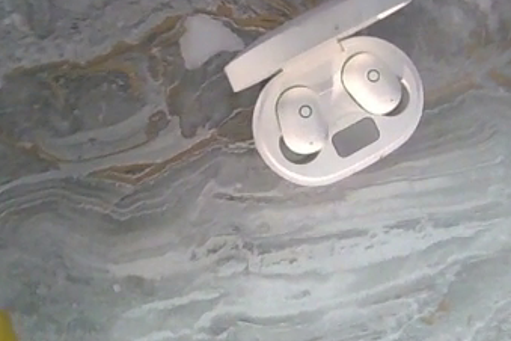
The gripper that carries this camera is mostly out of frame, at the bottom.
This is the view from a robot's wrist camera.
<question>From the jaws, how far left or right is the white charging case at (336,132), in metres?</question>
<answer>0.020m to the right</answer>
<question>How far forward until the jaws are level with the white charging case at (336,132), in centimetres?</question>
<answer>around 10.4cm</answer>
